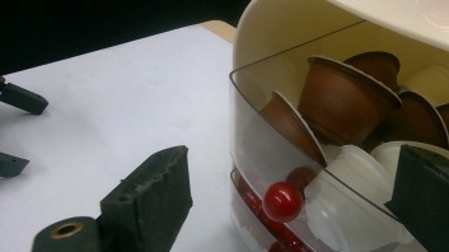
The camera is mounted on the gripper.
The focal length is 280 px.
### How much is the width of the red knob (centimeters)? Number only.
1.6

### Need depth of the red knob from the camera. Use centimeters. Number only.
11.2

